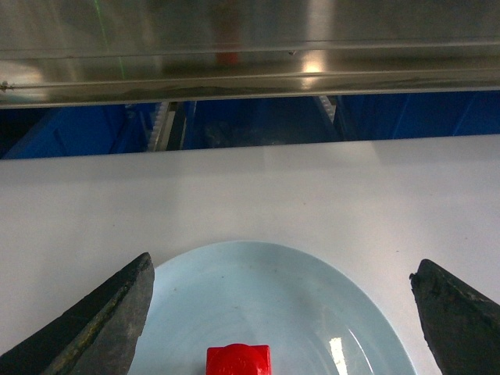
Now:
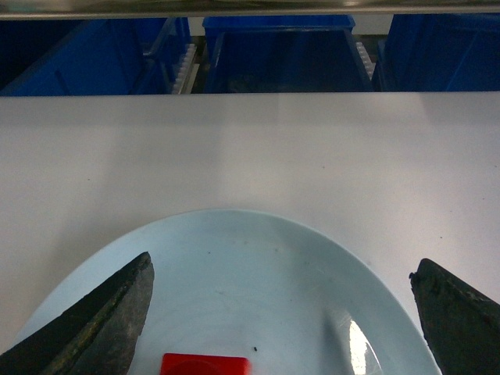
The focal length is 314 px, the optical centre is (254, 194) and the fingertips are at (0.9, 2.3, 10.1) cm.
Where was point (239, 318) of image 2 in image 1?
[252, 325]
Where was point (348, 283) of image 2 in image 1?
[334, 291]
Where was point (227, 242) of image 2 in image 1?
[236, 267]
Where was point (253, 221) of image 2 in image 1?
[256, 249]
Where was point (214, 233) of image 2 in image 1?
[225, 261]
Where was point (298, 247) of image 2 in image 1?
[293, 266]
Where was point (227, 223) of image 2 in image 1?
[236, 252]
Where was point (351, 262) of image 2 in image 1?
[335, 275]
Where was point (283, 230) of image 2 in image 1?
[280, 254]
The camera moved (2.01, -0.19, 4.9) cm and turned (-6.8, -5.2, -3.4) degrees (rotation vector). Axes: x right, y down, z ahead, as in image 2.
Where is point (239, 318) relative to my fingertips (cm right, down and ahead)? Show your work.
Match in image 1: (252, 325)
Lens distortion: small
Without the rotation = (252, 325) rotated by (6.8, 5.2, 3.4) degrees = (274, 284)
Parallax in x = 274 − 239 = 35 px
Pixels from centre = 274 − 254 = 20 px
Depth = (focal length × move right − pixels from centre × move ahead) / parallax = (314 × 2.01 − 20 × 4.9) / 35 = (631.14 − 98) / 35 = 533.14 / 35 = 15.2 cm
Right of the camera = (x − centre x) × depth / focal length = (239 − 254) × 15.2 / 314 = -0.7 cm
Down from the camera = (y − centre y) × depth / focal length = (318 − 194) × 15.2 / 314 = 6.0 cm
Offset = (right, down, depth) − fingertips = (-0.7, 6.0, 15.2) − (0.9, 2.3, 10.1) = (-1.6, 3.7, 5.1) cm
Between the fingers? no
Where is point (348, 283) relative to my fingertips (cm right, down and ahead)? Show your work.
Match in image 1: (334, 291)
Lens distortion: small
Without the rotation = (334, 291) rotated by (6.8, 5.2, 3.4) degrees = (357, 259)
Parallax in y = 259 − 283 = -24 px
Pixels from centre = 259 − 194 = 65 px
Depth = (focal length × move down − pixels from centre × move ahead) / parallax = (314 × (-0.19) − 65 × 4.9) / (-24) = (-59.66 − 318.5) / (-24) = -378.16 / (-24) = 15.8 cm
Right of the camera = (x − centre x) × depth / focal length = (348 − 254) × 15.8 / 314 = 4.7 cm
Down from the camera = (y − centre y) × depth / focal length = (283 − 194) × 15.8 / 314 = 4.5 cm
Offset = (right, down, depth) − fingertips = (4.7, 4.5, 15.8) − (0.9, 2.3, 10.1) = (3.8, 2.2, 5.7) cm
Between the fingers? no
